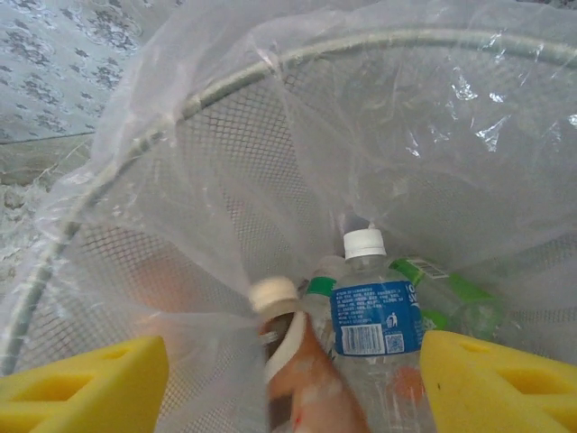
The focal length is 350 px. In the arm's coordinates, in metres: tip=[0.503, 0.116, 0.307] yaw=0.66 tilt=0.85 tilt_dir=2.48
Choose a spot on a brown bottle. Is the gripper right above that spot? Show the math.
Brown bottle: at (306, 373)
Spot straight below the gripper: (358, 352)
Error right in the picture: about -0.026 m
Error up in the picture: about -0.010 m
Picture right, in the arm's axes = (cos(yaw), sin(yaw)) = (cos(0.66), sin(0.66)) = (0.790, 0.613)
Picture up, in the arm's axes = (-sin(yaw), cos(yaw)) = (-0.613, 0.790)
Move = error right * picture right + error up * picture up = -0.026 * (0.790, 0.613) + (-0.010) * (-0.613, 0.790) = (-0.014, -0.024) m
New position = tip + move = (0.503, 0.116) + (-0.014, -0.024) = (0.489, 0.092) m
Length of the move = sqrt((-0.014)^2 + (-0.024)^2) = 0.028 m
Lined up (within 0.02 m)? 0.028 >= 0.02, so no
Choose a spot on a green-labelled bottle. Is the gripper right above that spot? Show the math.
Green-labelled bottle: at (451, 308)
Spot straight below the gripper: (358, 352)
Error right in the picture: about 0.068 m
Error up in the picture: about 0.030 m
Picture right, in the arm's axes = (cos(yaw), sin(yaw)) = (cos(0.66), sin(0.66)) = (0.790, 0.613)
Picture up, in the arm's axes = (-sin(yaw), cos(yaw)) = (-0.613, 0.790)
Move = error right * picture right + error up * picture up = 0.068 * (0.790, 0.613) + 0.030 * (-0.613, 0.790) = (0.035, 0.065) m
New position = tip + move = (0.503, 0.116) + (0.035, 0.065) = (0.538, 0.181) m
Length of the move = sqrt(0.035^2 + 0.065^2) = 0.074 m
Lined up (within 0.02 m)? 0.074 >= 0.02, so no
